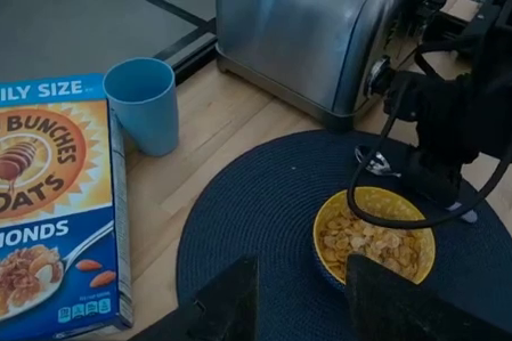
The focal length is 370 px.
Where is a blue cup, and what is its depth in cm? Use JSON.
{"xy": [140, 79], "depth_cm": 44.3}
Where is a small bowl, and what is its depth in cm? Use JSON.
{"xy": [379, 201], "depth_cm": 40.2}
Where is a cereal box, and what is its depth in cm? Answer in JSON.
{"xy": [18, 258], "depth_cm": 34.3}
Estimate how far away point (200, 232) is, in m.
0.42
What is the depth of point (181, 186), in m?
0.46
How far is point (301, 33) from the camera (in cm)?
44.8
